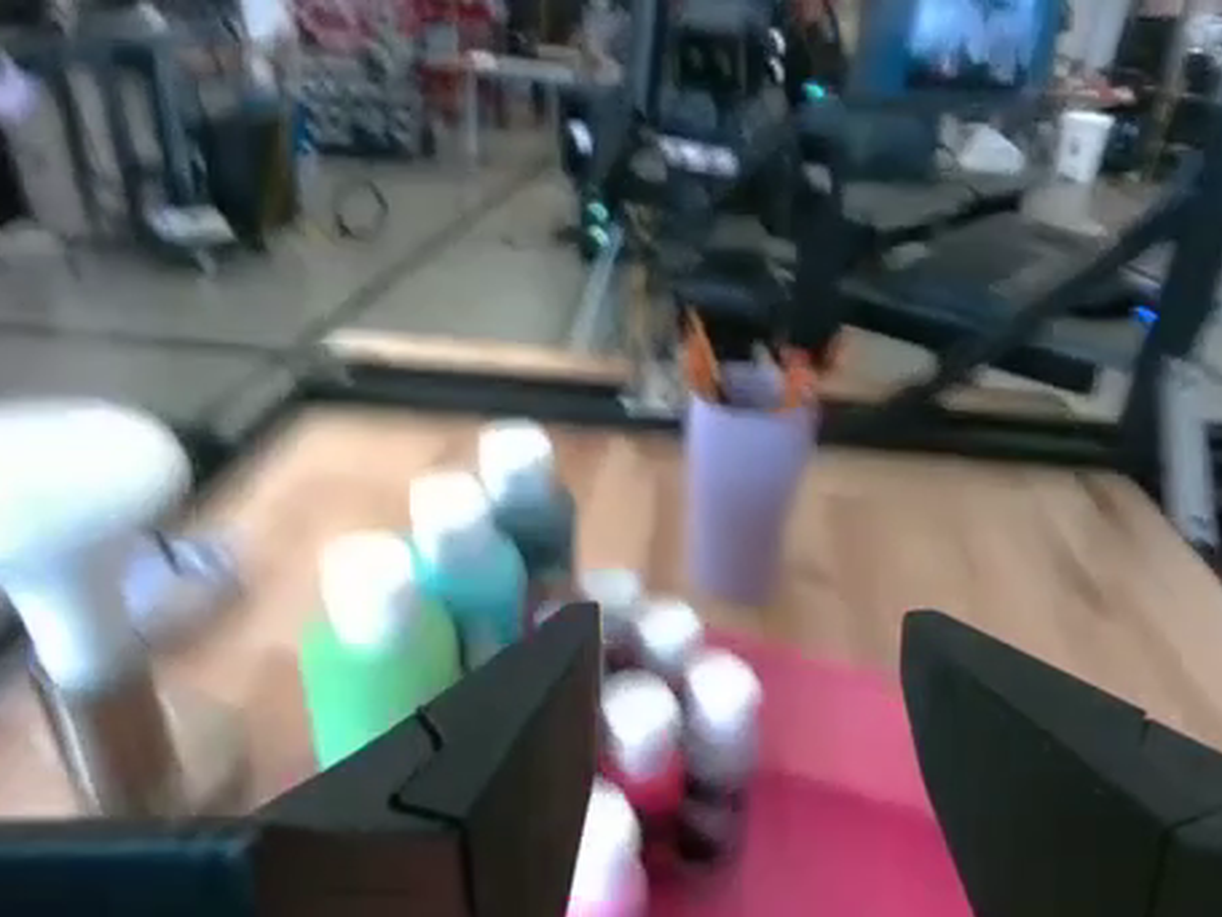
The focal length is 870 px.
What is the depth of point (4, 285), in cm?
360.0
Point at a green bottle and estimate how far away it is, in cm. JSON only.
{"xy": [379, 658], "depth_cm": 27.1}
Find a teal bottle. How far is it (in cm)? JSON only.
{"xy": [467, 553], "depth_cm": 31.4}
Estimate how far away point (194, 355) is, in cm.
309.0
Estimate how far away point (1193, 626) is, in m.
0.559
